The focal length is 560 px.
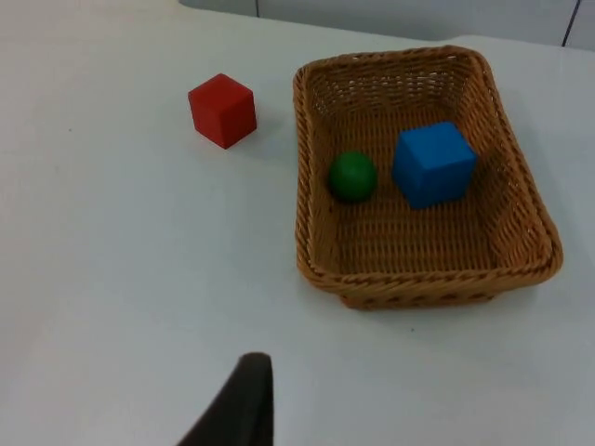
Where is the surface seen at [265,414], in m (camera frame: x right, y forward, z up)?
(-0.005, 0.091, -0.028)

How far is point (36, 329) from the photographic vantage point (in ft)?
1.487

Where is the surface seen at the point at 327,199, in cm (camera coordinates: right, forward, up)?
(2.8, 50.1, 3.6)

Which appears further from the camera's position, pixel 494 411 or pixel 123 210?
pixel 123 210

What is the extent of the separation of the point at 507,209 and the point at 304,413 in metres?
0.231

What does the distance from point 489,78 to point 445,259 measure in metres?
0.196

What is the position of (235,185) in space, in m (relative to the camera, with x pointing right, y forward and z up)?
(-0.060, 0.554, 0.053)

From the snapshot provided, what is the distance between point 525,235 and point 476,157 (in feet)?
0.264

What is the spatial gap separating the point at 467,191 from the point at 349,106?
0.526 feet

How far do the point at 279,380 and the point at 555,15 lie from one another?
547 millimetres

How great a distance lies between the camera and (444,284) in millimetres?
390

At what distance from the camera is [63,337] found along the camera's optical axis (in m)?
0.448

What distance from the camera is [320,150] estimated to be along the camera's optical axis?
1.717ft

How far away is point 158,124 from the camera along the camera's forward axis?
618 mm

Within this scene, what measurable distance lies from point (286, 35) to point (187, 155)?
248 mm

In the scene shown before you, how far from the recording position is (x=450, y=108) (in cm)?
59.3

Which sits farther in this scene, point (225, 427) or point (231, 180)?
point (231, 180)

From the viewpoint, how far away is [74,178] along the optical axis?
0.566 metres

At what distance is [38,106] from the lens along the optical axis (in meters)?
0.645

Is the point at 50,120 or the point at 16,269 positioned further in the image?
the point at 50,120

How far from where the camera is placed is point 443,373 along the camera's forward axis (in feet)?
1.372

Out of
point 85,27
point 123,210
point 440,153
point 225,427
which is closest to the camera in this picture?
point 225,427

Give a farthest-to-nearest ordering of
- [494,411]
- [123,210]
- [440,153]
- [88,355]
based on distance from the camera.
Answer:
[123,210] > [440,153] > [88,355] > [494,411]
